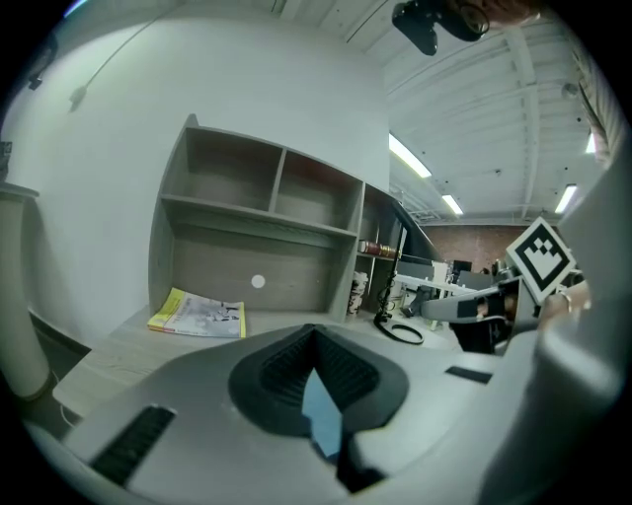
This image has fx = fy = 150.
[request] What depth would a depth sensor at the camera report for the point at (374,314), in feet? Number only.
[reply] 2.1
[request] Next: depth of the point at (284,175) minus depth of the point at (425,239). I need it in feet. Number only.
[reply] 0.3
[request] Which is further off, the point at (423,215) or the point at (434,288)?
[reply] point at (423,215)
[request] Depth estimate for the point at (418,184), please. I need it in feet. Number only.
[reply] 9.4
[request] Tell me how far into the scene the point at (428,233) sits, measured from the camera. I need it in feet. Number only.
[reply] 14.8
[request] what's the real distance the point at (423,215) to the point at (434,288)
I need it in feet. Number only.
[reply] 9.2
